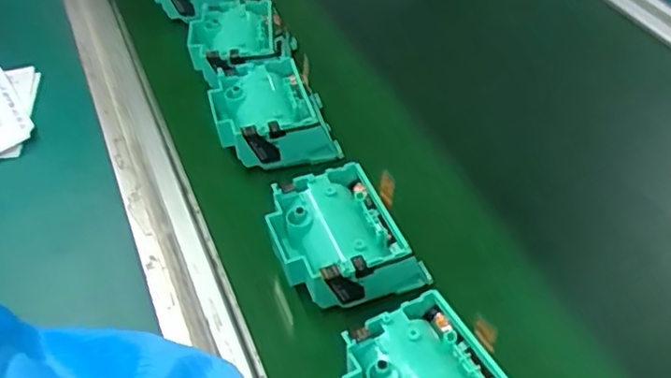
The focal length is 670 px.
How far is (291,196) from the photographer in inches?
15.30

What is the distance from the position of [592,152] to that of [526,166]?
6.2 cm

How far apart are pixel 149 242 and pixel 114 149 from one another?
0.099 m

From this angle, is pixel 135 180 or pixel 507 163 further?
pixel 507 163

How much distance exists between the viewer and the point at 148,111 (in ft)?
1.726

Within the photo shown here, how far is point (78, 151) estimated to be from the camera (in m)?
0.490

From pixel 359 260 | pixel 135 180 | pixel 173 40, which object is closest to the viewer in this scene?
pixel 359 260

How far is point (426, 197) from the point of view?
50.3cm

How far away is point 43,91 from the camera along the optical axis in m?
0.577

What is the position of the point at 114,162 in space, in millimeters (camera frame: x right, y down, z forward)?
(-154, -19, 469)

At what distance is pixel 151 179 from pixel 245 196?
7.2 cm

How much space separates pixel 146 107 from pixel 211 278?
7.60 inches

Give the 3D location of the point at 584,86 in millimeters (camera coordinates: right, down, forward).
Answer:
(228, -94, 615)

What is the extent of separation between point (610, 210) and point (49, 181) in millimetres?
493

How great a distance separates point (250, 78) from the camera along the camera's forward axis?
0.479 metres

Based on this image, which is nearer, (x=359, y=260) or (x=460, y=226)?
(x=359, y=260)

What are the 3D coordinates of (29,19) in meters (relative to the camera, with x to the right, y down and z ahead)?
(-0.315, -0.174, 0.691)

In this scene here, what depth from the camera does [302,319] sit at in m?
0.387

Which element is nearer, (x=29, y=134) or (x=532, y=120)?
(x=29, y=134)

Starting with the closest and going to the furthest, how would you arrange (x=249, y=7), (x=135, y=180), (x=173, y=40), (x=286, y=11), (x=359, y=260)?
(x=359, y=260), (x=135, y=180), (x=249, y=7), (x=173, y=40), (x=286, y=11)

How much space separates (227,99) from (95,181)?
108 mm

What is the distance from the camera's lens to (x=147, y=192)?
0.450 metres

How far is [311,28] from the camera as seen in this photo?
102.1cm
